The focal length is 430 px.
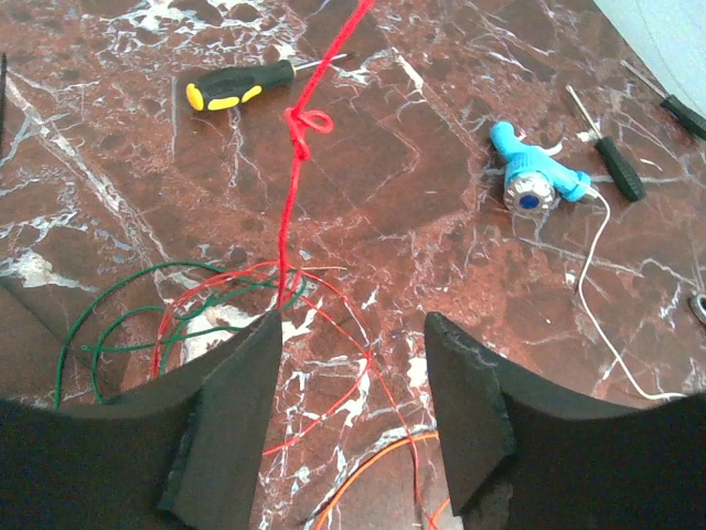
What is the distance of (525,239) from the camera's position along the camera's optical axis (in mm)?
359

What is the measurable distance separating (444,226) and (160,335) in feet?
0.697

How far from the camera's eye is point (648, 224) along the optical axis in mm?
426

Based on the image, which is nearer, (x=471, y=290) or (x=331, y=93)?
(x=471, y=290)

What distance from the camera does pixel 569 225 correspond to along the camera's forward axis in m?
0.385

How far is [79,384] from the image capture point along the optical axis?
214 mm

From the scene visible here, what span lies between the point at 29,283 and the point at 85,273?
0.026 meters

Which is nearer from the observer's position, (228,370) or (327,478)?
(228,370)

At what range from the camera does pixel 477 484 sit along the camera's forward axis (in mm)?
87

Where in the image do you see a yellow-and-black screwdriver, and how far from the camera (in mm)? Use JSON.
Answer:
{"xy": [237, 86], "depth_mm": 292}

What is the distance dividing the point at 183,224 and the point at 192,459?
21.5cm

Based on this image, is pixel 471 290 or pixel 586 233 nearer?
pixel 471 290

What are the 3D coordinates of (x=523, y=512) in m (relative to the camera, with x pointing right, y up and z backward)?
(0.027, -0.040, -0.069)

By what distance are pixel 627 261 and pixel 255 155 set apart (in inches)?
13.45

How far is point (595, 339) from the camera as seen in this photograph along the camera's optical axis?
0.344m

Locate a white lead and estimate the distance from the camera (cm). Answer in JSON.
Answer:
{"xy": [583, 278], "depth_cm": 36.5}

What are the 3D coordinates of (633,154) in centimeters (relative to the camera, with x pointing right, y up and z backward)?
(30.3, 12.2, -46.4)

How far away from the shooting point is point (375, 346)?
0.910 feet

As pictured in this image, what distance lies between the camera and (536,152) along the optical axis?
0.364 m
